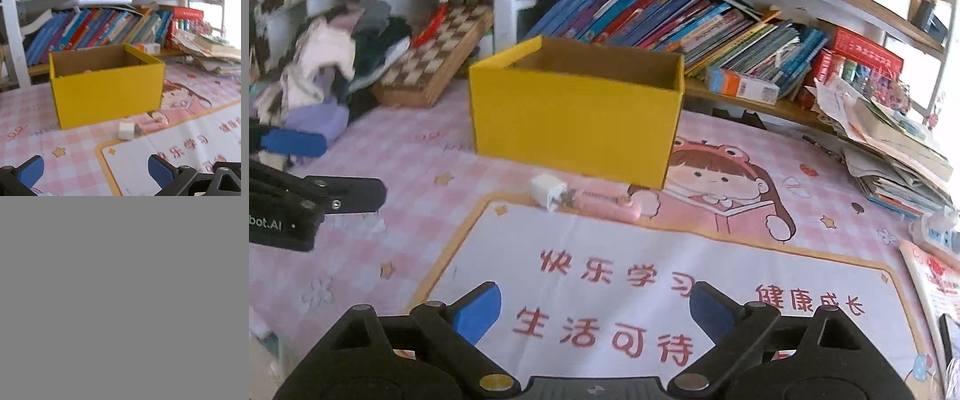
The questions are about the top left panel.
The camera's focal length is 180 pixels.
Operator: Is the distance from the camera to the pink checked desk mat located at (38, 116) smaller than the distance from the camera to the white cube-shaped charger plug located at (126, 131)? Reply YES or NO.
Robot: NO
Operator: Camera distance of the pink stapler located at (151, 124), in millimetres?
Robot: I'd estimate 363 millimetres.
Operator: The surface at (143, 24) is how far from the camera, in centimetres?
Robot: Roughly 71.7 centimetres.
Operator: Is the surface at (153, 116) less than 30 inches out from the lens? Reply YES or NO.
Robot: YES
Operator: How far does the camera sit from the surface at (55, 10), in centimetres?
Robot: 61.1 centimetres or so.
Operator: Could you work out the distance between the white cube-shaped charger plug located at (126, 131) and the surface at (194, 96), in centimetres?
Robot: 28.2 centimetres or so.
